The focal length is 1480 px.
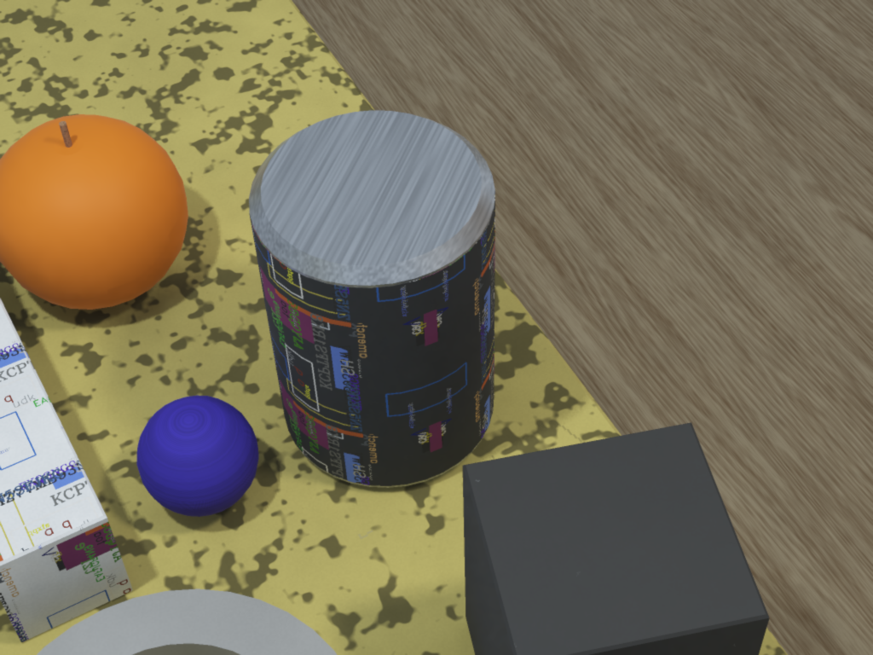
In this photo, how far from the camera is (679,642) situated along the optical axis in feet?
1.223

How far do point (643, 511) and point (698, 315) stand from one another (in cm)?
103.0

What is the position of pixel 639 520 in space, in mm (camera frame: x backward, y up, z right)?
(-391, -51, 54)

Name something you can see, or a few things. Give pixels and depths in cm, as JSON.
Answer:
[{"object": "can", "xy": [379, 293], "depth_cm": 42.3}]

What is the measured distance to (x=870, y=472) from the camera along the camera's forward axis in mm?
1282

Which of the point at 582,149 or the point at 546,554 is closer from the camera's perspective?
the point at 546,554

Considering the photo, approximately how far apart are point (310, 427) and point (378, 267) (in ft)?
0.286

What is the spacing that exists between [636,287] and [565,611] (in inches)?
42.14

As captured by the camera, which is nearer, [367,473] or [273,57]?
[367,473]

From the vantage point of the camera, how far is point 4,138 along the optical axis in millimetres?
622

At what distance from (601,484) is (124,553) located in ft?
0.577

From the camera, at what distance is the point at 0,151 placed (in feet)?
2.024

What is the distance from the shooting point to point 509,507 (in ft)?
1.296

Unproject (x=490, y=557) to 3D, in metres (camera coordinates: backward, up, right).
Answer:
(-0.385, -0.060, 0.014)

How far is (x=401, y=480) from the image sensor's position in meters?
0.496

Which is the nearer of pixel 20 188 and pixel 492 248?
pixel 492 248

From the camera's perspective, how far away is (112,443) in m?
0.518

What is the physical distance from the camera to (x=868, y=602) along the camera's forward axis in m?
1.201
